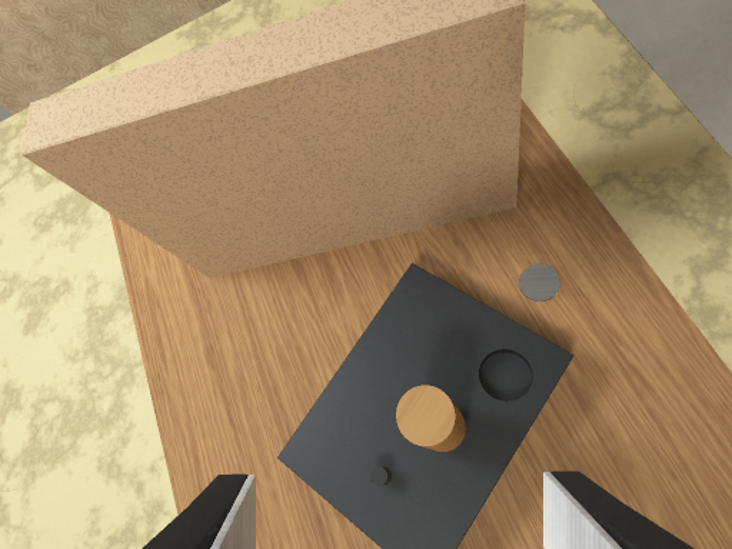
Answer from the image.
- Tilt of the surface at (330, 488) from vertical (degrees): 90 degrees
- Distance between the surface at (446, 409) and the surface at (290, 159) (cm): 14.4cm
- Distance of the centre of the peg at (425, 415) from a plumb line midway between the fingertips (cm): 3.2cm
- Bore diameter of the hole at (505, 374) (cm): 2.9cm
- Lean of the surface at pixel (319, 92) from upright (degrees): 0 degrees
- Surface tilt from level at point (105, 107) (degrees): 0 degrees
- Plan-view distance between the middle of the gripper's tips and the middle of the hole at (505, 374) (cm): 6.5cm
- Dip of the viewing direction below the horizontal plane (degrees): 65 degrees
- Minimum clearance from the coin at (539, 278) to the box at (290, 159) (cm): 4.3cm
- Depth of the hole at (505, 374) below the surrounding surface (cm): 1.0cm
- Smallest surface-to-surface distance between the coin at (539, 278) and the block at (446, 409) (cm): 2.3cm
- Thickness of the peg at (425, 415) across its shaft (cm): 2.6cm
